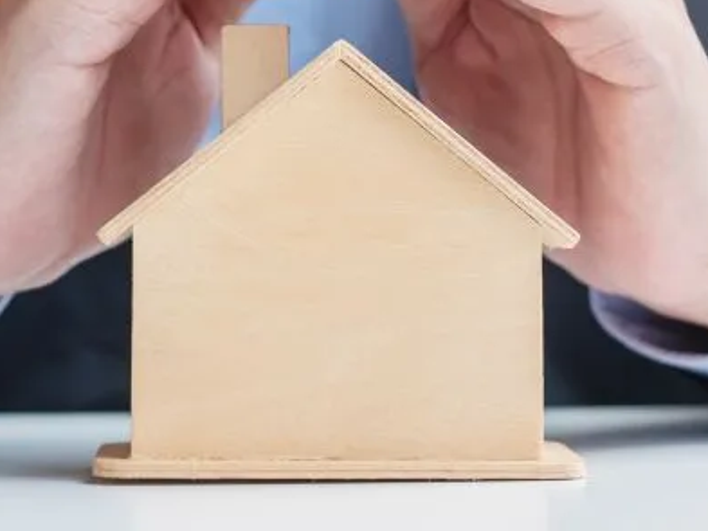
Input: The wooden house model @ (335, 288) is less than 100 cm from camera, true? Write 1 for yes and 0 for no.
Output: 1
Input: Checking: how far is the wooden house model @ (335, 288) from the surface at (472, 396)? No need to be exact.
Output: 5 cm
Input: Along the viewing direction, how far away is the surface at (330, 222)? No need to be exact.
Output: 71 cm
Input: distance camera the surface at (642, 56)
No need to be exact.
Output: 78 cm
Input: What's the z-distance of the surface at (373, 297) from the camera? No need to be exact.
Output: 71 cm
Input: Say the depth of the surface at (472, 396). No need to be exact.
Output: 71 cm
